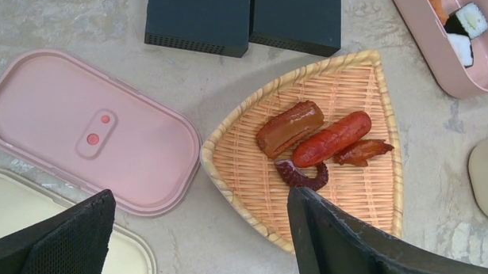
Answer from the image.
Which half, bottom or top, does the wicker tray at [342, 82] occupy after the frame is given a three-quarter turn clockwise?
top
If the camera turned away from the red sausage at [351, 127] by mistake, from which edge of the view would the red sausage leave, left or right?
right
